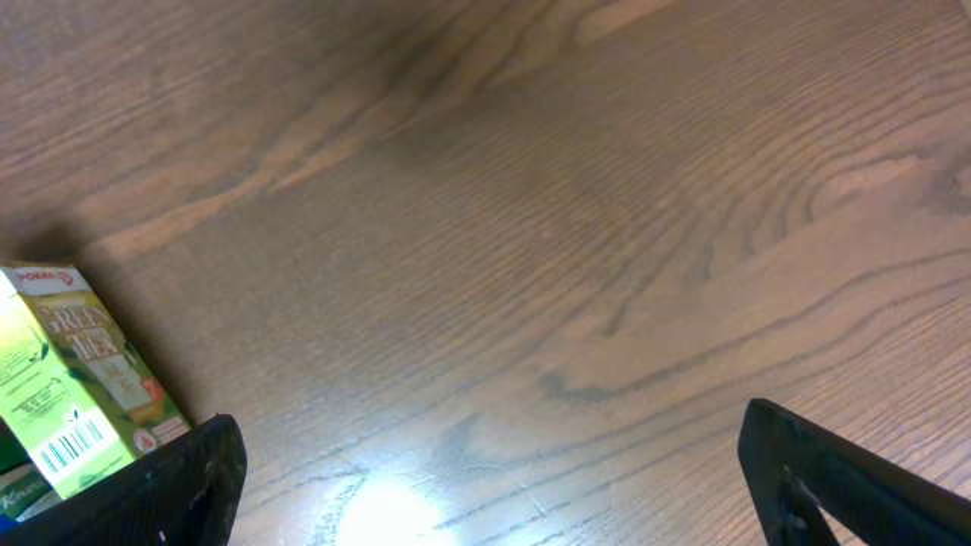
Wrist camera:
fingertip-to-juice box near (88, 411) lateral offset (inches; count right as positive): -7.5
forward gap from fingertips along the approach axis to the juice box (inches): 4.4
